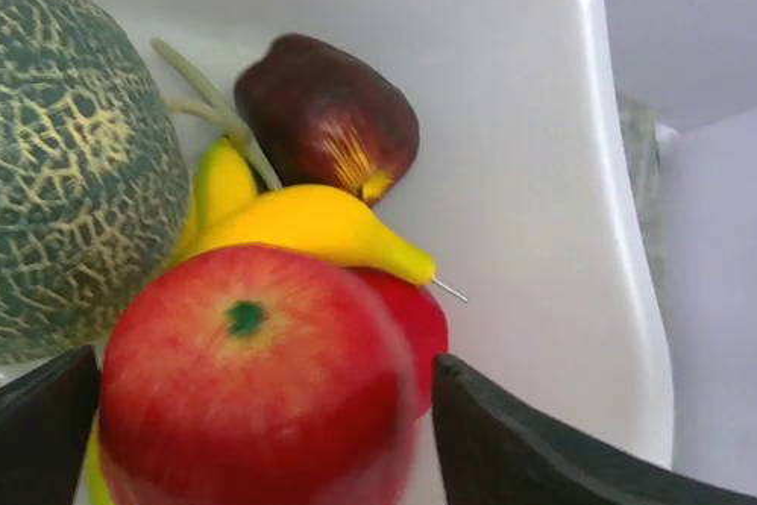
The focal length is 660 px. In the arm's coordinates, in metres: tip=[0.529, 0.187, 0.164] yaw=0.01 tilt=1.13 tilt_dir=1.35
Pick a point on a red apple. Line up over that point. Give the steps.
Red apple: at (255, 429)
Spot straight below the gripper: (259, 364)
Error right in the image ≈ -0.010 m
Error up in the image ≈ -0.015 m
Image right, in the arm's axes = (cos(yaw), sin(yaw)) = (cos(0.01), sin(0.01)) = (1.000, 0.010)
Image up, in the arm's axes = (-sin(yaw), cos(yaw)) = (-0.010, 1.000)
Move = error right · image right + error up · image up = -0.010 · (1.000, 0.010) + (-0.015) · (-0.010, 1.000) = (-0.010, -0.015) m
Target = tip + move = (0.529, 0.187) + (-0.010, -0.015) = (0.519, 0.172) m
Distance to move = √((-0.010)² + (-0.015)²) = 0.018 m
Lined up to begin with (within 0.02 m)? 0.018 < 0.02, so yes
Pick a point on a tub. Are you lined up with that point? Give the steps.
Tub: at (540, 164)
Spot straight below the gripper: (259, 364)
Error right in the image ≈ 0.140 m
Error up in the image ≈ 0.088 m
Image right, in the arm's axes = (cos(yaw), sin(yaw)) = (cos(0.01), sin(0.01)) = (1.000, 0.010)
Image up, in the arm's axes = (-sin(yaw), cos(yaw)) = (-0.010, 1.000)
Move = error right · image right + error up · image up = 0.140 · (1.000, 0.010) + 0.088 · (-0.010, 1.000) = (0.139, 0.089) m
Target = tip + move = (0.529, 0.187) + (0.139, 0.089) = (0.668, 0.276) m
Distance to move = √(0.139² + 0.089²) = 0.165 m
Lined up (within 0.02 m)? 0.165 ≥ 0.02, so no
